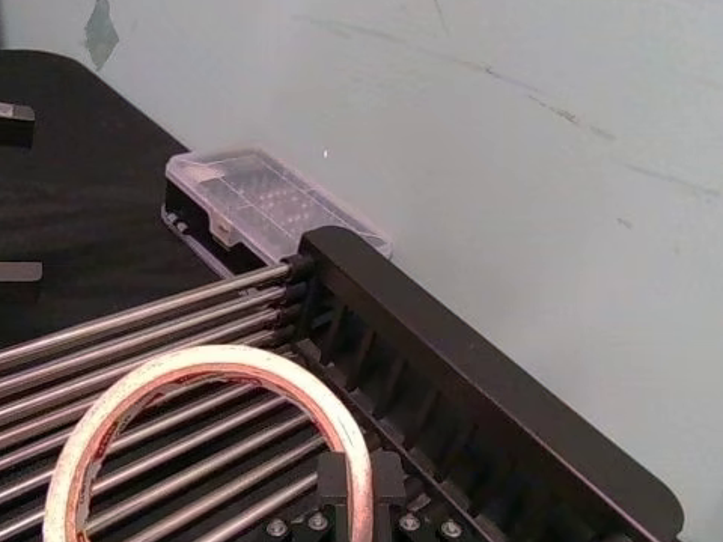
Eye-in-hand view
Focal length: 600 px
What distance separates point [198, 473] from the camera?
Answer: 0.269 metres
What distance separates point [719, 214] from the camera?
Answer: 0.276 metres
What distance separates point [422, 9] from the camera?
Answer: 0.355 metres
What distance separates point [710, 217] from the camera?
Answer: 0.279 metres
